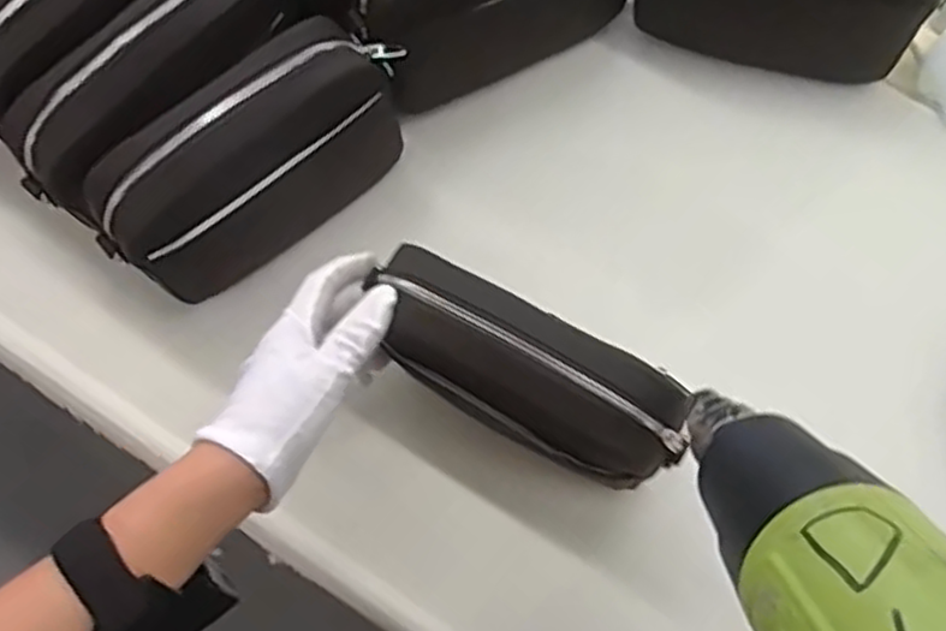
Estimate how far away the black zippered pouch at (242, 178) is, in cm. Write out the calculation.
Endpoints: (113, 257), (383, 69)
Actual size ≈ 21.3 cm
Size in pixels = √((383 - 113)² + (257 - 69)²) = 329 px
Focal length ≈ 820 px
Depth = focal length · actual size / size in pixels = 820 · 21.3 / 329 = 53.1 cm
